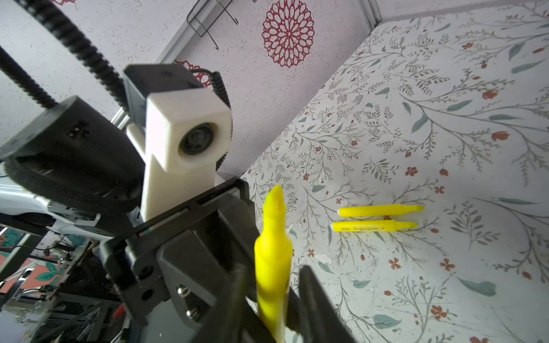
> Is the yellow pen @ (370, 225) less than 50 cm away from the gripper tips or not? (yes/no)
Yes
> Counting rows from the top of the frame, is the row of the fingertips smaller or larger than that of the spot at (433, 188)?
Larger
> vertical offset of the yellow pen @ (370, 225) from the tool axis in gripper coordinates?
Down by 11.7 cm
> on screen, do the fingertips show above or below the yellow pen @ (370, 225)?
Below
